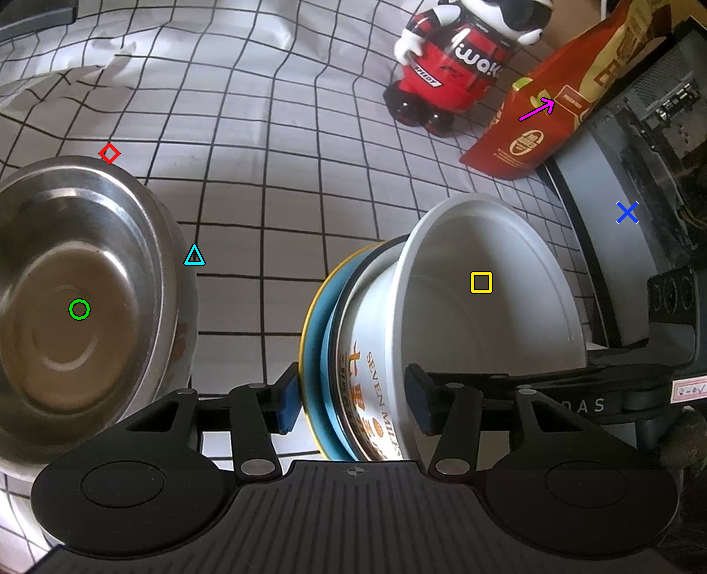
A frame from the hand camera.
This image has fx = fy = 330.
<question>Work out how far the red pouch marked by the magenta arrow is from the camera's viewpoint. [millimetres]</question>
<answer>261 millimeters</answer>
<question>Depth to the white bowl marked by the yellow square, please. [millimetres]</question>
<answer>176 millimeters</answer>
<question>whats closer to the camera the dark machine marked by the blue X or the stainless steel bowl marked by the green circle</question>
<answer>The stainless steel bowl</answer>
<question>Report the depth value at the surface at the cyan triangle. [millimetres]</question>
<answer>208 millimeters</answer>
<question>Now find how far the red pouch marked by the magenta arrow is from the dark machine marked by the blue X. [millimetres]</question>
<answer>203 millimeters</answer>
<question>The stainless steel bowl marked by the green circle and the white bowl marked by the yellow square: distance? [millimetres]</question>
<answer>246 millimeters</answer>
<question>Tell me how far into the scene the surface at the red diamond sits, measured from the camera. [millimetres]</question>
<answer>199 millimeters</answer>
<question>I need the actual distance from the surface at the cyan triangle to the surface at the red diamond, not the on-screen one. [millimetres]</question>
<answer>130 millimeters</answer>
